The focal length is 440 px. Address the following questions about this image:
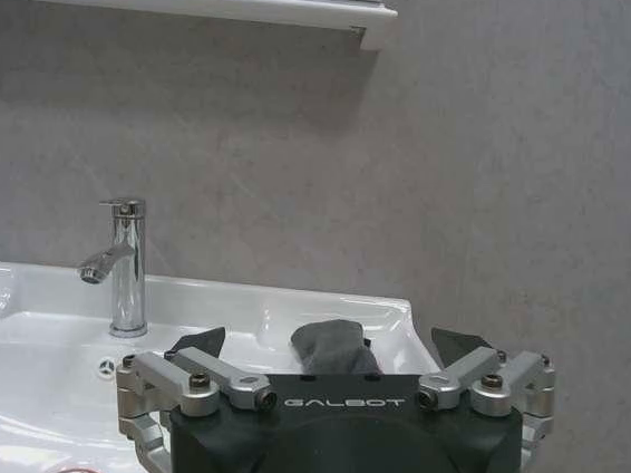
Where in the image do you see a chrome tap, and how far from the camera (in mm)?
(126,266), 561 mm

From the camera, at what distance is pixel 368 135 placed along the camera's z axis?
24.83 inches

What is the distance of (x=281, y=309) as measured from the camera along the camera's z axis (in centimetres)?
63.2

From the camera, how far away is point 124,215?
546 millimetres

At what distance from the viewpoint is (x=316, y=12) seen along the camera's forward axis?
0.507m

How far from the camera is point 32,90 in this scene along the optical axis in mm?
613

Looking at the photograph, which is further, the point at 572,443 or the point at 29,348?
the point at 572,443

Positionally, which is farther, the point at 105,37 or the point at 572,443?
the point at 572,443

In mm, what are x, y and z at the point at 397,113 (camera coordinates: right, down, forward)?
(118, -178, 628)

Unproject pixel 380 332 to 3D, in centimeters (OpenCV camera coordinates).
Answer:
(9.1, 13.5, 60.9)

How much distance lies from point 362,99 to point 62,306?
0.530 metres

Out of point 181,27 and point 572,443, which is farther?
point 572,443

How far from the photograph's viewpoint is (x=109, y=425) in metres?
0.526

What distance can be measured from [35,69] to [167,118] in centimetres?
20.3

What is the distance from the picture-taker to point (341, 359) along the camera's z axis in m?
0.483

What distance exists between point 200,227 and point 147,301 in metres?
0.134

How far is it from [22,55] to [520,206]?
75.8 cm

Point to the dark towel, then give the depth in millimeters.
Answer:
[333,349], 502 millimeters

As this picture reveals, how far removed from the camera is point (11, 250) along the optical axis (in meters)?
0.640
